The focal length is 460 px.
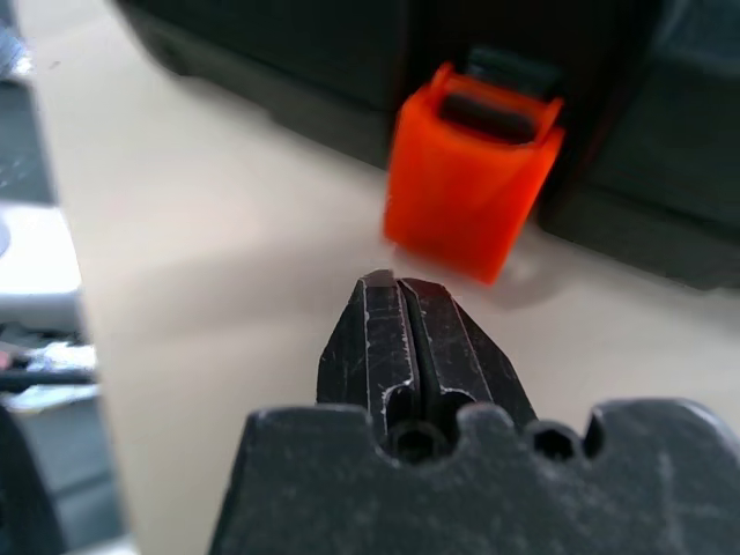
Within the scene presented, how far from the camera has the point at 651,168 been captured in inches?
2.88

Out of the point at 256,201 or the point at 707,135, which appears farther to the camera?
the point at 256,201

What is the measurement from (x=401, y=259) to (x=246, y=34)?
5.9 cm

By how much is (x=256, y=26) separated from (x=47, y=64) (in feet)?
0.345

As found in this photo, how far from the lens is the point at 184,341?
0.357 ft

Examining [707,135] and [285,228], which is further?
[285,228]

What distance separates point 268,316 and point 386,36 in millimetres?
65

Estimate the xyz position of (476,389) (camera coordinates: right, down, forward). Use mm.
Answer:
(15, 15, 62)

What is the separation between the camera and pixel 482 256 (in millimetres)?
90

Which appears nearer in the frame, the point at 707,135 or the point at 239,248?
the point at 707,135

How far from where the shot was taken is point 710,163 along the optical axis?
0.068 metres

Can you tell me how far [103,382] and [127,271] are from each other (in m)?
0.028

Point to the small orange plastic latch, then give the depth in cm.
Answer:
[472,174], 7.9 cm

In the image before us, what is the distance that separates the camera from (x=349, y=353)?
0.069m

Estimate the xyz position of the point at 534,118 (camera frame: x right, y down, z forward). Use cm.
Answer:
(2.8, -2.6, 7.7)

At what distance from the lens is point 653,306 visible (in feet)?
0.332

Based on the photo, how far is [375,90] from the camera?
3.44 inches

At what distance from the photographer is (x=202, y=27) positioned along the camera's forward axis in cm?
9.6
